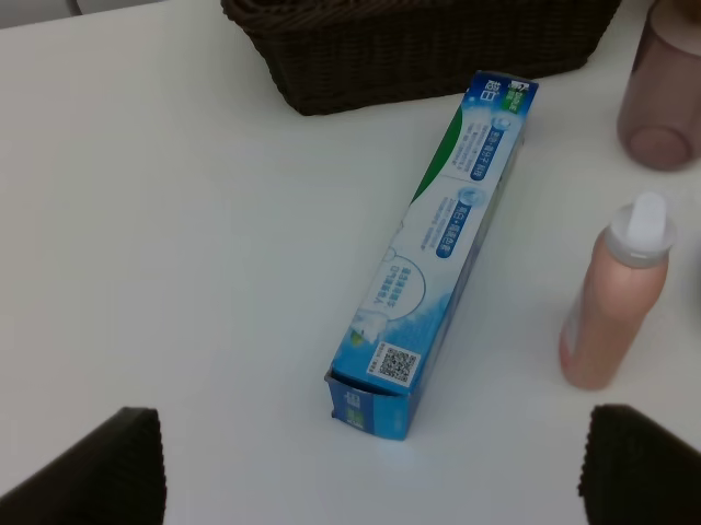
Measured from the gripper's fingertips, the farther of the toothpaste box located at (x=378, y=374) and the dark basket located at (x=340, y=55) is the dark basket.
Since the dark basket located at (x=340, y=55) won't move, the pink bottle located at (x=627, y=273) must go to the left in the image to meet it.
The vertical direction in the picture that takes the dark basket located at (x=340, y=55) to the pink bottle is down.
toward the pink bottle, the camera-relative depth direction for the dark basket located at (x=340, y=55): closer
